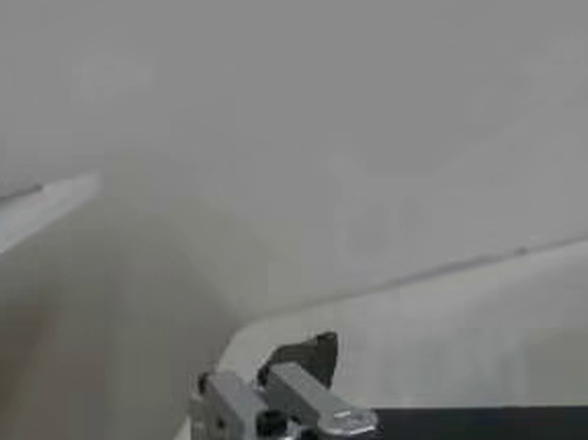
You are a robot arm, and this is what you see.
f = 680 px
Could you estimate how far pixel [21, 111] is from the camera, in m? ~0.774 m
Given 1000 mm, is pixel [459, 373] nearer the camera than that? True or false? true
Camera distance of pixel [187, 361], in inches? ~32.7 in
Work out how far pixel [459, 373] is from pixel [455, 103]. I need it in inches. ~11.3 in
